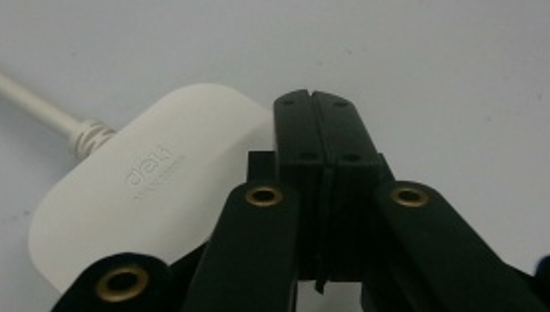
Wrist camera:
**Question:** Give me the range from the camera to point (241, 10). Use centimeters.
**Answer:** 19.1

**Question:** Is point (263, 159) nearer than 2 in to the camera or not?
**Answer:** No

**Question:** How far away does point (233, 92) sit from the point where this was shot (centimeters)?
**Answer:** 12.4

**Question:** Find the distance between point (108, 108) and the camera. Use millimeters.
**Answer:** 159

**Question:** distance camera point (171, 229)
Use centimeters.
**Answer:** 10.1

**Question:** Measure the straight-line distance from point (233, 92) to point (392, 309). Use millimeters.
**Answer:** 75

